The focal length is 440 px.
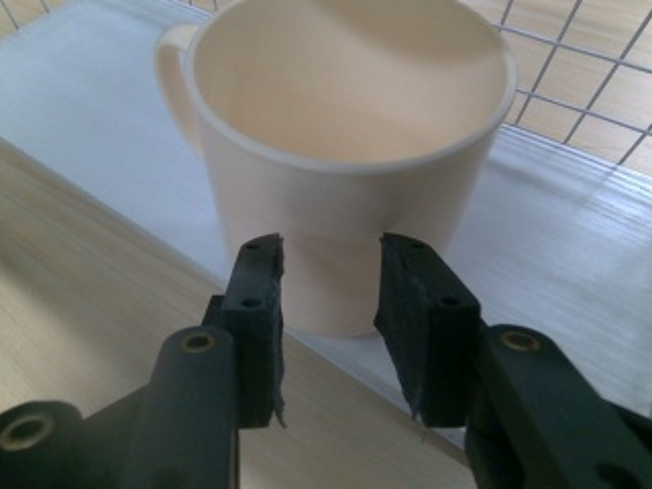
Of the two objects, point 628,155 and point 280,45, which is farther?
point 628,155

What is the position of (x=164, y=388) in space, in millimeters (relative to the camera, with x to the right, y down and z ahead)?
(-22, 19, 58)

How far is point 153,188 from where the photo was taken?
0.682 feet

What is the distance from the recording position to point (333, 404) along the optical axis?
0.549ft

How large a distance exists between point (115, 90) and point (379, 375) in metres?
0.22

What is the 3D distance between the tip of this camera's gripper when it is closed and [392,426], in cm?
8.3

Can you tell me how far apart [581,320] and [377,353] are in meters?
0.08

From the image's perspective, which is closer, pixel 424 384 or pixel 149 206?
pixel 424 384

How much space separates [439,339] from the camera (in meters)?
0.08

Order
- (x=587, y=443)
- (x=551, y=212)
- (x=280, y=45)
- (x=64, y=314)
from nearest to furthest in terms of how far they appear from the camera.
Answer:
(x=587, y=443) → (x=280, y=45) → (x=64, y=314) → (x=551, y=212)

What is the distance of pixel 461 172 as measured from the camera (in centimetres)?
10.0

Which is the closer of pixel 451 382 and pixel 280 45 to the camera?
pixel 451 382

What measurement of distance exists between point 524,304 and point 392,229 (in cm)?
9.9

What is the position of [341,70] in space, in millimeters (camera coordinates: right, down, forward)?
(6, -67, 171)

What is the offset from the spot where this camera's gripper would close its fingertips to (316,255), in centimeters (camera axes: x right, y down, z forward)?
(-0.3, -0.3, 0.5)

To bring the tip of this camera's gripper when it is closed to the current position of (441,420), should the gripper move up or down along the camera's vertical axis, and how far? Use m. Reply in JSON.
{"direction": "down", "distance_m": 0.026}

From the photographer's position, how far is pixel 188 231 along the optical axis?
19.3cm

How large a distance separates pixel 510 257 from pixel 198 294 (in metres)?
0.13

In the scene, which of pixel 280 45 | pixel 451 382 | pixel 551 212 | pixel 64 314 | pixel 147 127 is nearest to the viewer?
pixel 451 382

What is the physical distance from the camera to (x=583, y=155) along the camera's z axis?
0.23 m

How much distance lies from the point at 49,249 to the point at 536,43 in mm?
317

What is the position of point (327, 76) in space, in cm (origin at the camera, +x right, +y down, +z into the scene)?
(0.0, -6.6, 17.3)

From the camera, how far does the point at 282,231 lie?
0.11m

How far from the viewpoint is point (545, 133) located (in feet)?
0.81

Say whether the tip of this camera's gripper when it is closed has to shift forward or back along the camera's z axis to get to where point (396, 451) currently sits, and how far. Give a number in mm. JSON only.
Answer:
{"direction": "forward", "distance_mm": 47}

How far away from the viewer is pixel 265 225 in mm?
112

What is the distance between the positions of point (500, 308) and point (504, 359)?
0.12 meters
